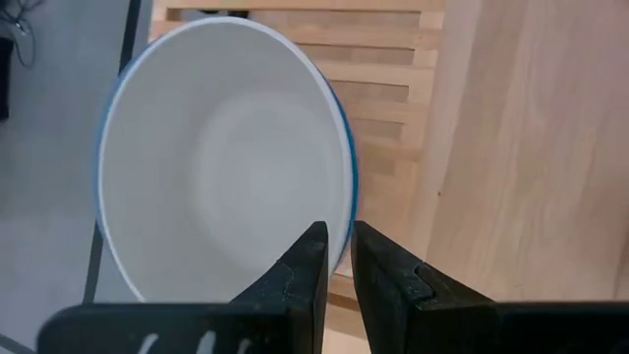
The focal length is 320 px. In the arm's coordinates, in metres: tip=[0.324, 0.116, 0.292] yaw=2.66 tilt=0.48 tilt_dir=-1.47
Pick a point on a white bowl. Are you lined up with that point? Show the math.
White bowl: at (228, 156)
Going straight down, the gripper lands at: (380, 214)
Offset right in the image ~ -0.098 m
Offset up in the image ~ 0.041 m
Image right, in the arm's axes = (cos(yaw), sin(yaw)) = (cos(2.66), sin(2.66)) = (-0.886, 0.463)
Image up, in the arm's axes = (-sin(yaw), cos(yaw)) = (-0.463, -0.886)
Move = offset right * image right + offset up * image up = -0.098 * (-0.886, 0.463) + 0.041 * (-0.463, -0.886) = (0.068, -0.082) m
New position = tip + move = (0.324, 0.116) + (0.068, -0.082) = (0.392, 0.034) m
Length of the move = sqrt(0.068**2 + (-0.082)**2) = 0.107 m
Lined up (within 0.02 m)? 0.107 >= 0.02, so no
